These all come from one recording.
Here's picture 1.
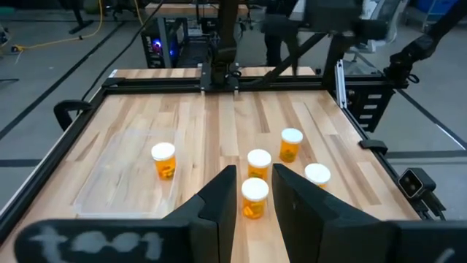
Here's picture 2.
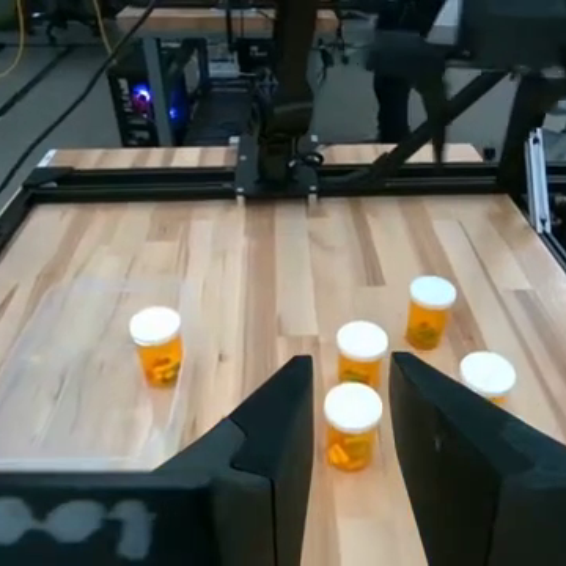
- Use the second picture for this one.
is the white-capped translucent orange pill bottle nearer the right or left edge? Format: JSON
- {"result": "left"}
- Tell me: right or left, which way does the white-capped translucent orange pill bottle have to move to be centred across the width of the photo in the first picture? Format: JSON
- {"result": "right"}
